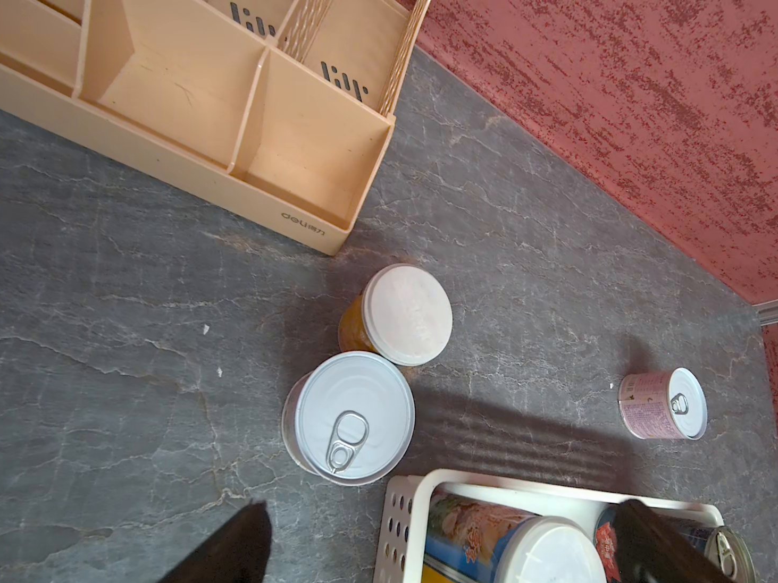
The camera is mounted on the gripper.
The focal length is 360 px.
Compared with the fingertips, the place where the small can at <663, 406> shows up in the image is higher.
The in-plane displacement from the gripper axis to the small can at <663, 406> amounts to 24.7 centimeters to the right and 17.5 centimeters down.
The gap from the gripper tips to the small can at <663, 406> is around 39.2 centimeters.
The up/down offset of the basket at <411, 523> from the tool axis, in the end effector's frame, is 10.0 centimeters down.
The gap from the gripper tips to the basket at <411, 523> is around 12.2 centimeters.
